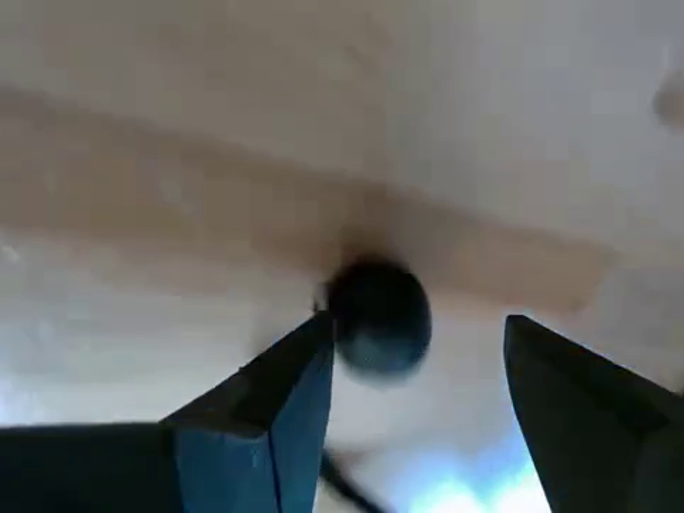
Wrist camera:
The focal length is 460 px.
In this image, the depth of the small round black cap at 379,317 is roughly 11.6 centimetres.
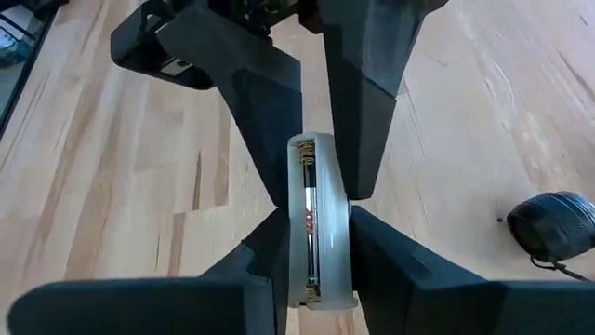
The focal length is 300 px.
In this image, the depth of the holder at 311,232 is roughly 8.7 centimetres.
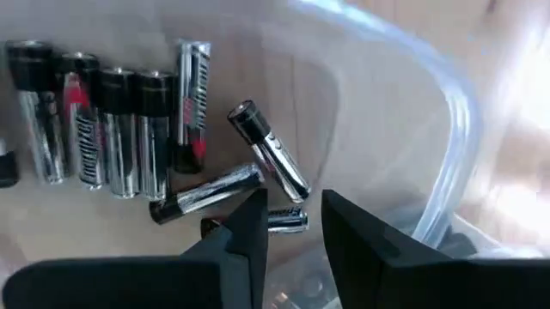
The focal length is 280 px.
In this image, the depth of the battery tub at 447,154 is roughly 12.0 centimetres.
